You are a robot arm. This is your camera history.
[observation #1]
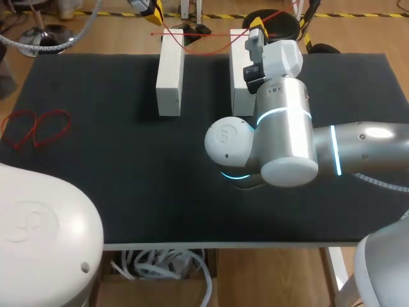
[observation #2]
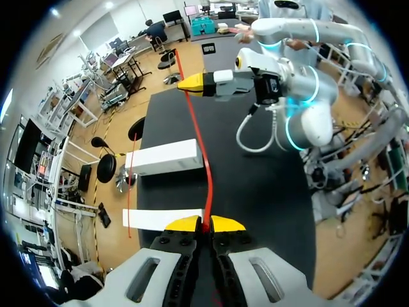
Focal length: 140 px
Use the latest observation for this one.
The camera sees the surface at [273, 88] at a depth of 7.7 inches.
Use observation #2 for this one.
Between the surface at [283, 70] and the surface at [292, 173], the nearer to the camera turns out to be the surface at [283, 70].
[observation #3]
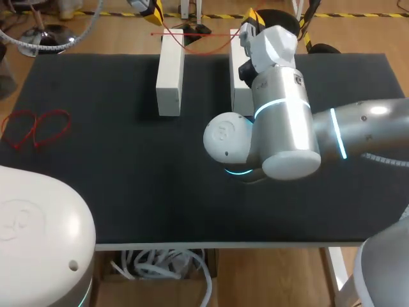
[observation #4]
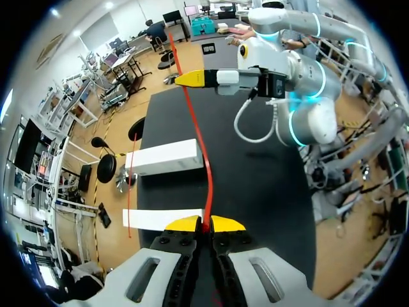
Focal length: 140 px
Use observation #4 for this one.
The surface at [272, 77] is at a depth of 6.9 inches.
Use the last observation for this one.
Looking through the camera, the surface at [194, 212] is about 13.4 inches away.
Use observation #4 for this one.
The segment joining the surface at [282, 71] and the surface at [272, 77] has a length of 0.9 inches.
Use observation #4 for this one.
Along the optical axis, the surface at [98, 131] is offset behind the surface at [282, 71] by 71.2 inches.
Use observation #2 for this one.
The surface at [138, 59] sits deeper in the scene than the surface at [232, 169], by 100.0 inches.
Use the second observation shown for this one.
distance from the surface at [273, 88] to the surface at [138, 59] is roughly 185.8 inches
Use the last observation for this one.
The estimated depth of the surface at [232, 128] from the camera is 21.8 inches.
